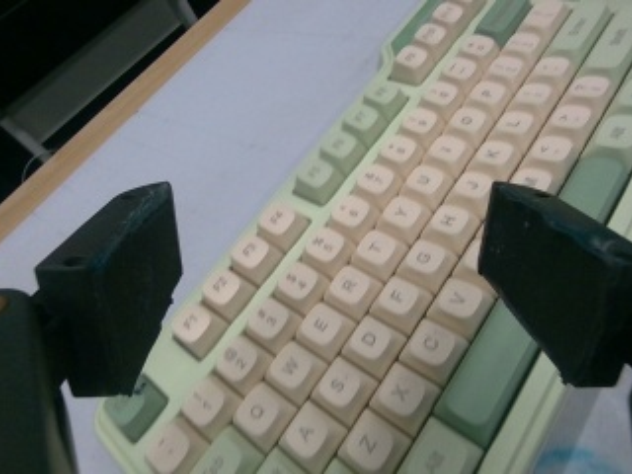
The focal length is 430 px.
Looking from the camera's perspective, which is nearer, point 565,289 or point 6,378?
point 6,378

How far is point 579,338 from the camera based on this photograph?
0.077 metres

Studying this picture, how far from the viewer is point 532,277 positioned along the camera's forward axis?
3.53 inches

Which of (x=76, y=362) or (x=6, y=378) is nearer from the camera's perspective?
(x=6, y=378)

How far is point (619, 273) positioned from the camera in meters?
0.068

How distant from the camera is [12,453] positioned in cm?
4.7

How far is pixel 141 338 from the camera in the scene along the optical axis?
0.293 feet

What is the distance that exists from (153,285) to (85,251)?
22mm

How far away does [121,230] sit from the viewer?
0.084m

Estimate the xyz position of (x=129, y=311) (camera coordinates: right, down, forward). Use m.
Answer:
(-0.037, 0.015, 0.084)

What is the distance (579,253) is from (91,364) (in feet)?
0.295

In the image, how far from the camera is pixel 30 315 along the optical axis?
0.224 feet

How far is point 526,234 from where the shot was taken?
0.297 ft

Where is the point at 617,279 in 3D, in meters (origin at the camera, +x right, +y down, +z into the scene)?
(0.047, 0.007, 0.068)

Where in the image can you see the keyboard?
(401, 297)
